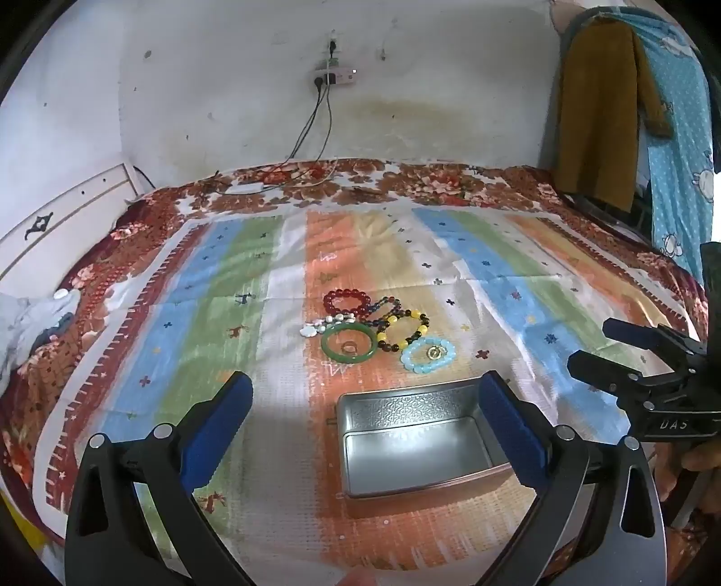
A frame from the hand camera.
the depth at the surface at (214, 256), in cm? Digits only. 55.1
The surface at (577, 342) or the surface at (589, 411), which one's closer? surface at (589, 411)
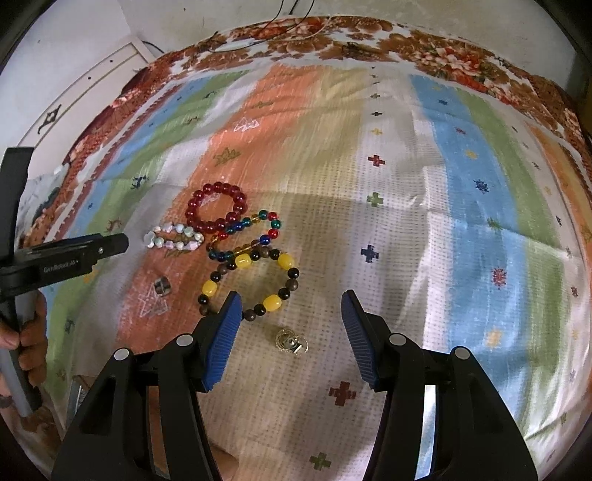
the depth at the surface at (232, 411), in cm? Digits only. 13.8
The surface at (221, 130) or the surface at (140, 104), which one's closer? surface at (221, 130)
